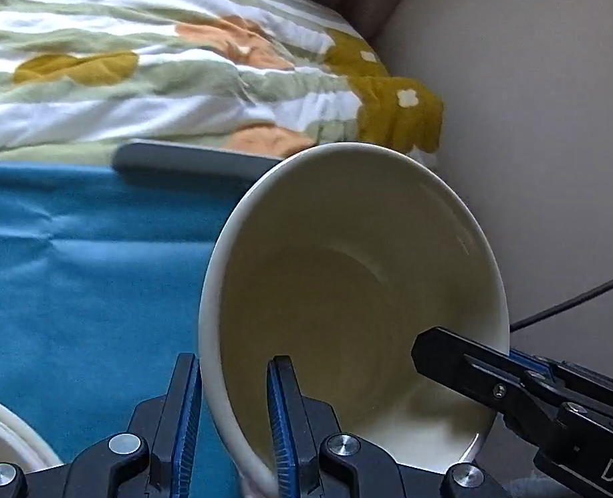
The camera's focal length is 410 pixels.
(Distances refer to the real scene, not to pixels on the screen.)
The distance from the spot at <454, 307> to the spot at <48, 154> is 52.4cm.
The range from the camera to the spot at <48, 154> is 46.0cm.
The depth of the cream bowl located at <352, 295> is 15.5cm.
From the viewpoint of this photo, the blue-clothed bench located at <1, 282> is 22.3cm away.
The camera sees the spot at <508, 225> at a depth of 93.4cm.
The segment joining the blue-clothed bench located at <1, 282> and the spot at <508, 225> has a length of 100.7cm.
